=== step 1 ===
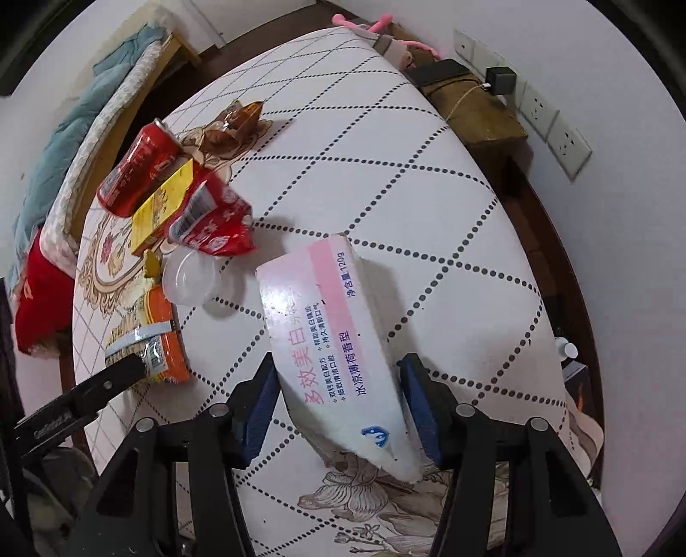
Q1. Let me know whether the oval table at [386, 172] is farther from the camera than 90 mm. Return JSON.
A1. {"value": true}

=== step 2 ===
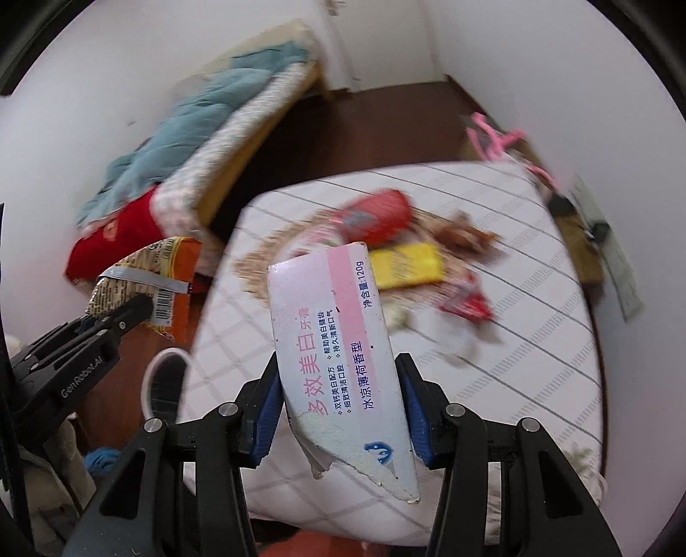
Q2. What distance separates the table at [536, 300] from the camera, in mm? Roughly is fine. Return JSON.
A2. {"value_mm": 248}

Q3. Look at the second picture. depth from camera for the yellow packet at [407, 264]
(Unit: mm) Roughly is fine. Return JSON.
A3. {"value_mm": 312}

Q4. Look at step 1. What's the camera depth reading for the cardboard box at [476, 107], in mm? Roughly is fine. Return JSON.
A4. {"value_mm": 370}

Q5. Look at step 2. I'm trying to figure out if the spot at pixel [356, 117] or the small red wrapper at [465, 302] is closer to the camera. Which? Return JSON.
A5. {"value": "small red wrapper at [465, 302]"}

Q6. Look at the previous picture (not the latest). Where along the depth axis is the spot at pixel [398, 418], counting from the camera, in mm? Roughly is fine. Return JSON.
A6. {"value_mm": 91}

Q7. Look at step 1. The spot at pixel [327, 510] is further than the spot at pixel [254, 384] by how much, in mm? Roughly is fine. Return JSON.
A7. {"value_mm": 25}

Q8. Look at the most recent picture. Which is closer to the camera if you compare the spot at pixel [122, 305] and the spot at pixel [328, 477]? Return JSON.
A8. {"value": "spot at pixel [122, 305]"}

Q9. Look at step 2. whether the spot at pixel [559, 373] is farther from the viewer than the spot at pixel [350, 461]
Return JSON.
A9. {"value": true}

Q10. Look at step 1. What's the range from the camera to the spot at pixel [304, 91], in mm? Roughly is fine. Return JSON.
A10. {"value_mm": 187}

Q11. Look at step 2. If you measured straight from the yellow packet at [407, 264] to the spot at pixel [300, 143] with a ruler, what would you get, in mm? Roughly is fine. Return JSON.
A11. {"value_mm": 1599}

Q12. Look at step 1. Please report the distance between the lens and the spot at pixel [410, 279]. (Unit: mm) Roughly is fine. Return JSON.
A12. {"value_mm": 130}

